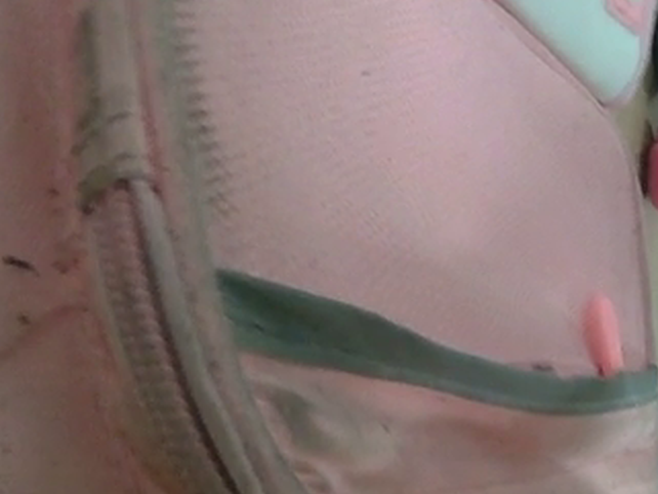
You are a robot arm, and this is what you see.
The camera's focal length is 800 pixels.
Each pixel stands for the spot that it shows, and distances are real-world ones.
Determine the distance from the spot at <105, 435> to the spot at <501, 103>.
approximately 12.9cm

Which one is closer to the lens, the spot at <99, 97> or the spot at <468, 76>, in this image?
the spot at <99, 97>

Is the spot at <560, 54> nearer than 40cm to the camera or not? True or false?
true

